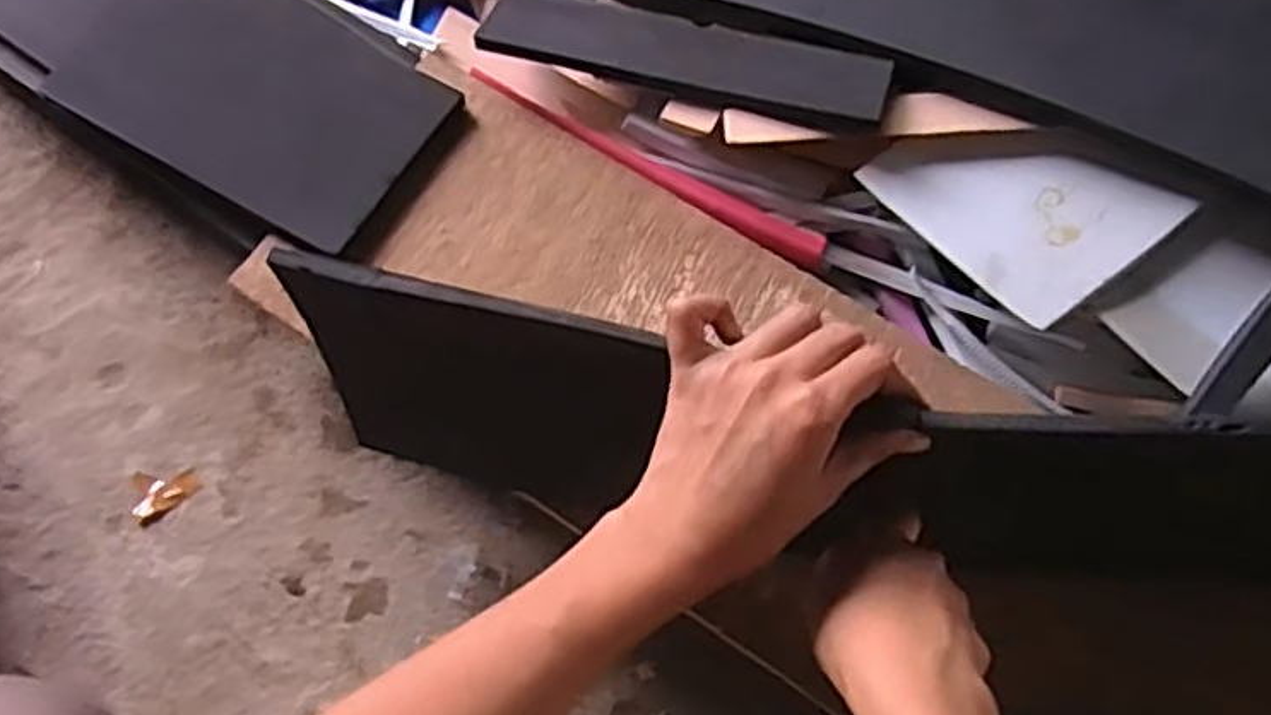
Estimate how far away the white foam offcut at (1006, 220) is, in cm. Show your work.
Endpoints: (895, 144), (1082, 303)
Physical size ≈ 15.8 cm
Size in the image = √((1082 - 895)² + (303 - 144)²) = 245 px
Focal length ≈ 1040 px
Distance = focal length × physical size / size in the image = 1040 × 15.8 / 245 = 67.1 cm
